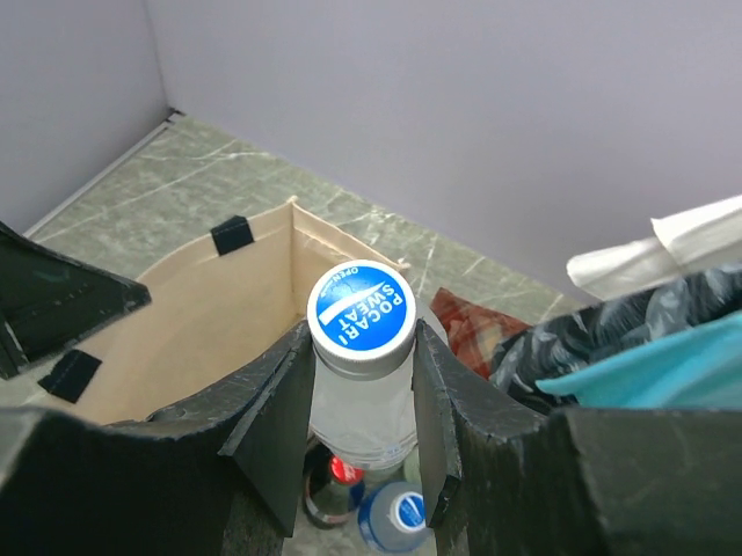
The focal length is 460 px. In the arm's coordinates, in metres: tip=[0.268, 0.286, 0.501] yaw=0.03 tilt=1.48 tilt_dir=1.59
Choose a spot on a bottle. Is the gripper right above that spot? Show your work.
Bottle: at (364, 312)
Spot straight below the gripper: (363, 332)
Error right in the image ≈ -0.002 m
Error up in the image ≈ -0.005 m (as if seen from straight overhead; perspective puts the point's pixel above the landing spot)
Image right, in the arm's axes = (cos(yaw), sin(yaw)) = (cos(0.03), sin(0.03)) = (1.000, 0.030)
Image up, in the arm's axes = (-sin(yaw), cos(yaw)) = (-0.030, 1.000)
Move = error right × image right + error up × image up = -0.002 × (1.000, 0.030) + (-0.005) × (-0.030, 1.000) = (-0.002, -0.005) m
Target = tip + move = (0.268, 0.286) + (-0.002, -0.005) = (0.266, 0.281) m
Length of the move = √((-0.002)² + (-0.005)²) = 0.005 m
Lined up (within 0.02 m)? 0.005 < 0.02, so yes
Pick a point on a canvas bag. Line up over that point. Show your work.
Canvas bag: at (220, 309)
Spot straight below the gripper: (363, 332)
Error right in the image ≈ -0.130 m
Error up in the image ≈ 0.184 m
Image right, in the arm's axes = (cos(yaw), sin(yaw)) = (cos(0.03), sin(0.03)) = (1.000, 0.030)
Image up, in the arm's axes = (-sin(yaw), cos(yaw)) = (-0.030, 1.000)
Move = error right × image right + error up × image up = -0.130 × (1.000, 0.030) + 0.184 × (-0.030, 1.000) = (-0.136, 0.180) m
Target = tip + move = (0.268, 0.286) + (-0.136, 0.180) = (0.132, 0.466) m
Length of the move = √((-0.136)² + 0.180²) = 0.226 m
Lined up already (within 0.02 m)? 0.226 ≥ 0.02, so no
